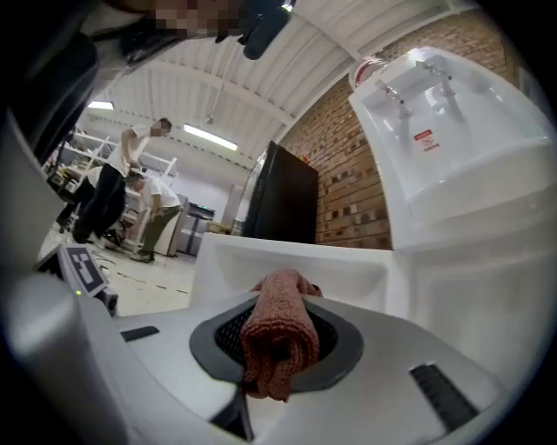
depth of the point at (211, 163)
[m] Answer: approximately 3.125 meters
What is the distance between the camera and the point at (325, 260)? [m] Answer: approximately 0.148 meters
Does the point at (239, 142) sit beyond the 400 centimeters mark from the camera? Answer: no
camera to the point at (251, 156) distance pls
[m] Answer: approximately 3.042 meters
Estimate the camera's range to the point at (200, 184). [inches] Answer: approximately 137.0 inches
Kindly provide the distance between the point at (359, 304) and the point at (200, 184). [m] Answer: approximately 4.325 meters
